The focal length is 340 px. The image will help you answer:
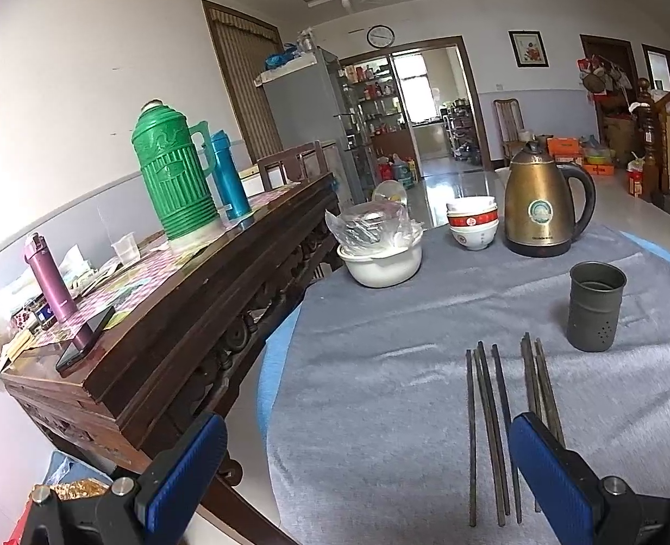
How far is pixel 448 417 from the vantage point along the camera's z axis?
349 millimetres

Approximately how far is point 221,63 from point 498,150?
3.74 meters

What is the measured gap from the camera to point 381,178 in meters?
4.24

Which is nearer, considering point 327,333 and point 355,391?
point 355,391

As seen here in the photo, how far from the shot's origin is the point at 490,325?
1.551ft

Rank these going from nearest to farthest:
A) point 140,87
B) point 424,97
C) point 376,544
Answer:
point 376,544
point 140,87
point 424,97

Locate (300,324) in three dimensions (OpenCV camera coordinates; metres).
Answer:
(-0.067, 0.100, 0.645)

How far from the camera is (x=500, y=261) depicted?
25.29 inches

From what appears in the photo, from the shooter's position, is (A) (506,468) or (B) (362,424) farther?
(B) (362,424)

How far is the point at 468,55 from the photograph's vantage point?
367.5 centimetres

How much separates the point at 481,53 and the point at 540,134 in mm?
1425

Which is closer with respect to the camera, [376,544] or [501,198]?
[376,544]

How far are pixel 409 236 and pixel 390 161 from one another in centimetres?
402.4

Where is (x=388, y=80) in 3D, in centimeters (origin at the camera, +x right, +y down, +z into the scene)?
(68.6, -279.1, 421.4)

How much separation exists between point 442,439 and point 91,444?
0.61 m

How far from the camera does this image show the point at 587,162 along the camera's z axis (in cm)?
324.7

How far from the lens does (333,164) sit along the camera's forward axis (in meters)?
2.59

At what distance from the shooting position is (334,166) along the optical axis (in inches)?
102.94

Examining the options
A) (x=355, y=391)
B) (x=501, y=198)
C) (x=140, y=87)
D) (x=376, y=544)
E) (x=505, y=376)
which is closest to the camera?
(x=376, y=544)

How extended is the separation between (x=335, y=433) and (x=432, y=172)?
489.8 cm

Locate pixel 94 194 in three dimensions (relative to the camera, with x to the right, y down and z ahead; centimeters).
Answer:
(-112.3, -40.3, 124.0)

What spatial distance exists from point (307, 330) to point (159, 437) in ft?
1.10

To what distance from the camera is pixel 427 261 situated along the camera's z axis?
737 millimetres
